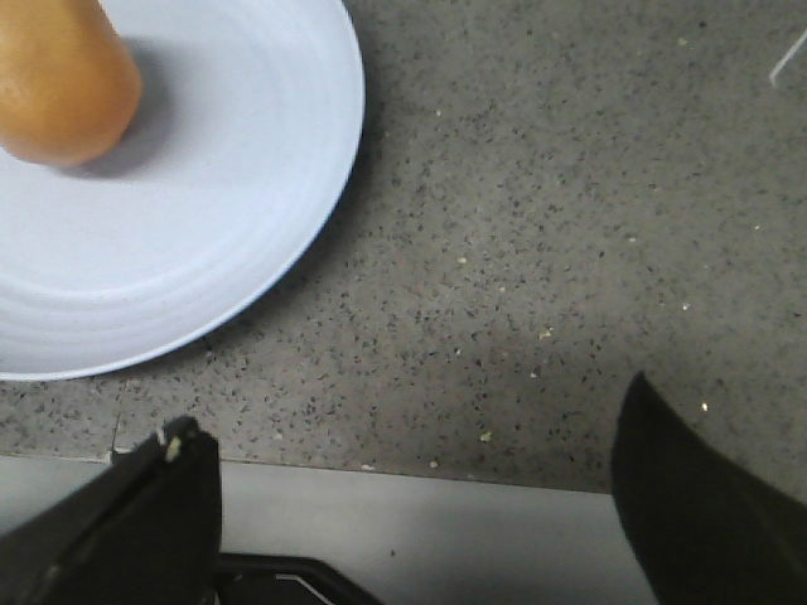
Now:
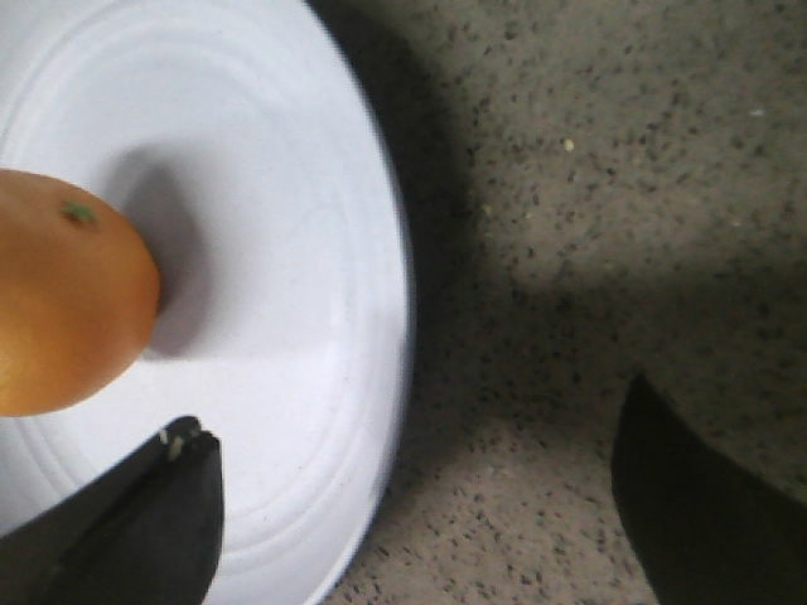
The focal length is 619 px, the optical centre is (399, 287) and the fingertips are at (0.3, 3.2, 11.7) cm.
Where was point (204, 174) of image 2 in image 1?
[189, 65]
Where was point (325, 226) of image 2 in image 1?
[280, 117]
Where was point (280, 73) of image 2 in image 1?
[276, 24]
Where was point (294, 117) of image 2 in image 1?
[275, 53]
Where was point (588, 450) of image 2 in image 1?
[419, 271]
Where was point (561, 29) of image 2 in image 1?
[443, 63]
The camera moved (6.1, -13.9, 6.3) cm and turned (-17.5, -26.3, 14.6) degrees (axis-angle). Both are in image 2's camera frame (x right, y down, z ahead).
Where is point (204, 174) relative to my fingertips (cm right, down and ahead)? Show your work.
Match in image 1: (189, 65)
Lens distortion: small
Corrected for the turn = (189, 65) rotated by (17.5, 26.3, -14.6) degrees = (392, -124)
Shift in y = -124 - 174 = -298 px
Pixels from centre = -124 - 287 = -411 px
Depth = (focal length × move down - pixels from centre × move ahead) / shift = (619 × (-13.9) - (-411) × 6.3) / (-298) = (-8604.1 - (-2589.3)) / (-298) = -6014.8 / (-298) = 20.2 cm
Right of the camera = (x - centre x) × depth / focal length = (204 - 399) × 20.2 / 619 = -6.4 cm
Down from the camera = (y - centre y) × depth / focal length = (174 - 287) × 20.2 / 619 = -3.7 cm
Offset = (right, down, depth) - fingertips = (-6.4, -3.7, 20.2) - (0.3, 3.2, 11.7) = (-6.7, -6.9, 8.5) cm
Between the fingers? no
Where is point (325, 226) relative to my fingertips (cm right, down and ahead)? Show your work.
Match in image 1: (280, 117)
Lens distortion: small
Corrected for the turn = (280, 117) rotated by (17.5, 26.3, -14.6) degrees = (499, -110)
Shift in y = -110 - 226 = -336 px
Pixels from centre = -110 - 287 = -397 px
Depth = (focal length × move down - pixels from centre × move ahead) / shift = (619 × (-13.9) - (-397) × 6.3) / (-336) = (-8604.1 - (-2501.1)) / (-336) = -6103 / (-336) = 18.2 cm
Right of the camera = (x - centre x) × depth / focal length = (325 - 399) × 18.2 / 619 = -2.2 cm
Down from the camera = (y - centre y) × depth / focal length = (226 - 287) × 18.2 / 619 = -1.8 cm
Offset = (right, down, depth) - fingertips = (-2.2, -1.8, 18.2) - (0.3, 3.2, 11.7) = (-2.5, -5.0, 6.5) cm
Between the fingers? no
